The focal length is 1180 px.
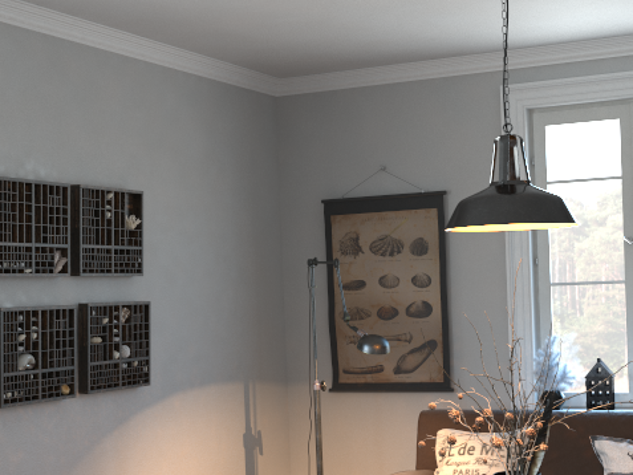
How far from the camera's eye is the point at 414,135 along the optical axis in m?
6.75

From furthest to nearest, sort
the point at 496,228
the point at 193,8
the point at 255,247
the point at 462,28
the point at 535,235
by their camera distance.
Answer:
the point at 255,247
the point at 535,235
the point at 462,28
the point at 193,8
the point at 496,228

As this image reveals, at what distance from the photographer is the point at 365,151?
6.90 meters

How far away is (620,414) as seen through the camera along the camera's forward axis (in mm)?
5566

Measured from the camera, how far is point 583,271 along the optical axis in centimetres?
630

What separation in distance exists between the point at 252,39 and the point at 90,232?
1.31 meters

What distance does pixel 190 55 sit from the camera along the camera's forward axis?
6298 mm

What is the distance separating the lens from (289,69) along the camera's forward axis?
6823 millimetres

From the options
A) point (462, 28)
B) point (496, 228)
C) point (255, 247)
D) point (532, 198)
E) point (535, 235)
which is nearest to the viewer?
point (532, 198)

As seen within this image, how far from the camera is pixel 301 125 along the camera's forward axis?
7.11m

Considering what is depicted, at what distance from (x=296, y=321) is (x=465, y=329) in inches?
42.7

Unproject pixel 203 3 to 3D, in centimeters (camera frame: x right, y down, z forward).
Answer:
(-49, -102, 528)

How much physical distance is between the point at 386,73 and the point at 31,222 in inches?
97.3

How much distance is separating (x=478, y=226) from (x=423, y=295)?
2.20m

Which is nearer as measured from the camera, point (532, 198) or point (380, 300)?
point (532, 198)

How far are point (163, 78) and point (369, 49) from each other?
1.09m

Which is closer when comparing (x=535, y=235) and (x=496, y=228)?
(x=496, y=228)

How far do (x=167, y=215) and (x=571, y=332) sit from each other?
2243 millimetres

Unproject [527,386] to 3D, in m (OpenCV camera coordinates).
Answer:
(1.16, 0.82, 6.37)

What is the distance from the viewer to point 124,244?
5.71 m

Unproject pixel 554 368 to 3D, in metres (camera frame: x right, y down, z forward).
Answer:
(1.27, 0.70, 6.17)

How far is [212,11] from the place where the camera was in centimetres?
543
